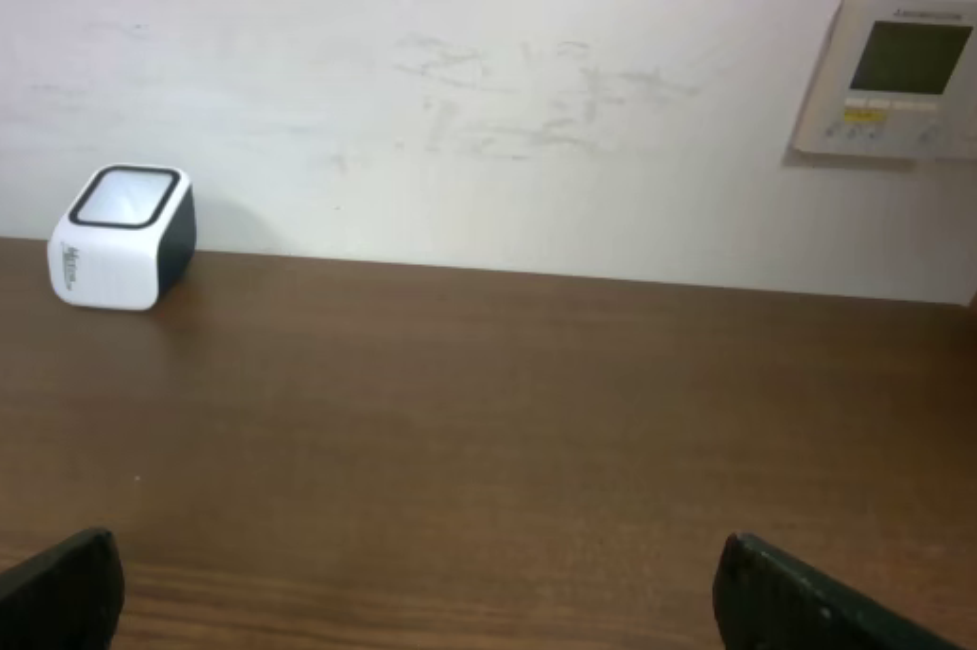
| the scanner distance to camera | 48.9 centimeters. |
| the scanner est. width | 12.5 centimeters. |
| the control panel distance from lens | 53.3 centimeters. |
